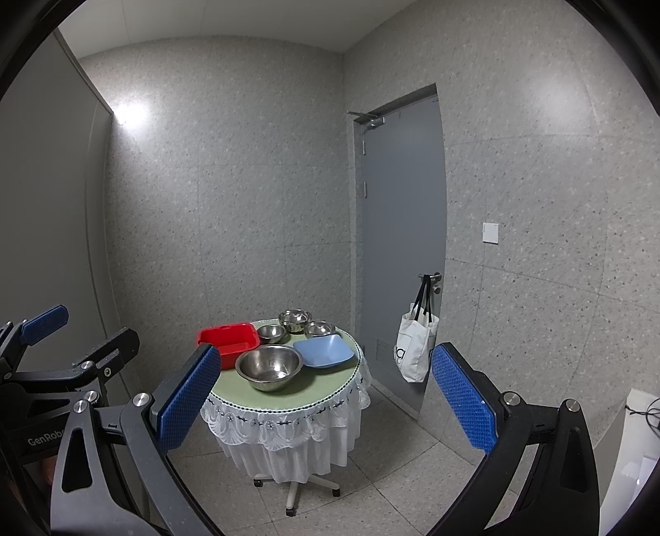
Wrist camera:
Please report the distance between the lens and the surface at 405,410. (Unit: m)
1.697 meters
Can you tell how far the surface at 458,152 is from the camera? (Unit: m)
1.060 meters
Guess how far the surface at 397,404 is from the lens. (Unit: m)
1.774 meters
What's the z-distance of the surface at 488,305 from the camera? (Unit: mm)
1038 millimeters
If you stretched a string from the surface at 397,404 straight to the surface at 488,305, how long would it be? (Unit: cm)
117.4 centimeters
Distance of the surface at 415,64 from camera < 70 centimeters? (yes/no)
no
